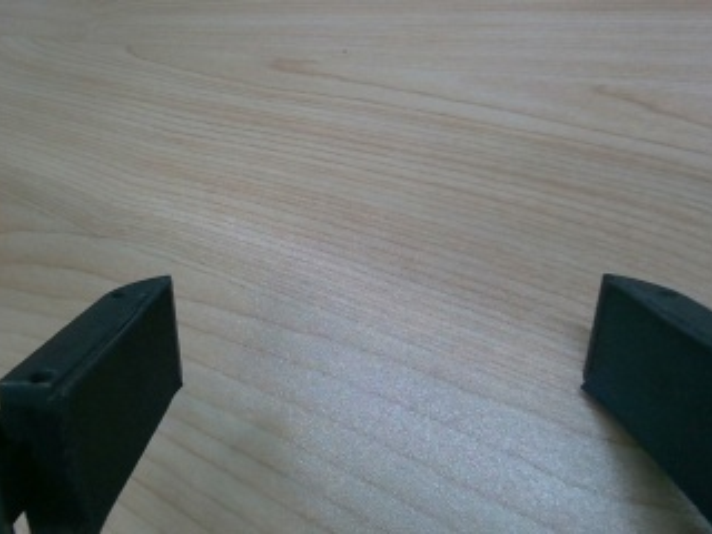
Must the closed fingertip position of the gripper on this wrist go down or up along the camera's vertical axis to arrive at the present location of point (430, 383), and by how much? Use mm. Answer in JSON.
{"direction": "down", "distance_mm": 20}

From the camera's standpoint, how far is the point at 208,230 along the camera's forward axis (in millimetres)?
151

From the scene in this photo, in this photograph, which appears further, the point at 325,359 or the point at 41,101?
the point at 41,101

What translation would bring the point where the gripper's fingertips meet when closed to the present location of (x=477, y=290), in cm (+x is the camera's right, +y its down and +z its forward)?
(2.5, -0.1, 0.7)

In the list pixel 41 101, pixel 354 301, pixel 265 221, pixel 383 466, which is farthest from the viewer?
pixel 41 101

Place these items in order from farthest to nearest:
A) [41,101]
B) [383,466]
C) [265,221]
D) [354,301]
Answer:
1. [41,101]
2. [265,221]
3. [354,301]
4. [383,466]

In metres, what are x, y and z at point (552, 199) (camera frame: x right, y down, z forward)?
(0.051, -0.018, 0.128)

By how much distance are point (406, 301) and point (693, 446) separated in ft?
0.216

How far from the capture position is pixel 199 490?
10.8 centimetres

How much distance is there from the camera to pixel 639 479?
9.2 centimetres

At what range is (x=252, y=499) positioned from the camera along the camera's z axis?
10.5 cm

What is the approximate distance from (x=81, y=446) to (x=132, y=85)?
0.629 ft

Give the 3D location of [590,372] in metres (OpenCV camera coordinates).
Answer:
(0.048, 0.022, 0.100)

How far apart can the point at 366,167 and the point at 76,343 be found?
102 millimetres

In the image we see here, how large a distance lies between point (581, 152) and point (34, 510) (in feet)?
0.461

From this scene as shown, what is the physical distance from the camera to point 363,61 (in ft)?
0.580

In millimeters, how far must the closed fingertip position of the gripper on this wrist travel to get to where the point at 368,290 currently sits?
14

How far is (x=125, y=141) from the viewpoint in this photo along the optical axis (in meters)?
0.187

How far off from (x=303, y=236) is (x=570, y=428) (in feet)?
0.273

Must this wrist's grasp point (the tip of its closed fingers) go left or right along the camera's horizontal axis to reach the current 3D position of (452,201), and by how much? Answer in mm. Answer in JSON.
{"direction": "right", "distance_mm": 22}

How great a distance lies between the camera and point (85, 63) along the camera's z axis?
0.753ft

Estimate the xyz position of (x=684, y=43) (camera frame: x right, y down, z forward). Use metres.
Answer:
(0.096, -0.066, 0.144)

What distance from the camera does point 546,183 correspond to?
0.131m

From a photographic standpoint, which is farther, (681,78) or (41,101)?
(41,101)

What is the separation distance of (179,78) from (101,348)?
16.9 cm

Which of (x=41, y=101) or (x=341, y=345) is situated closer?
(x=341, y=345)

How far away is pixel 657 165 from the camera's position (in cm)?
12.6
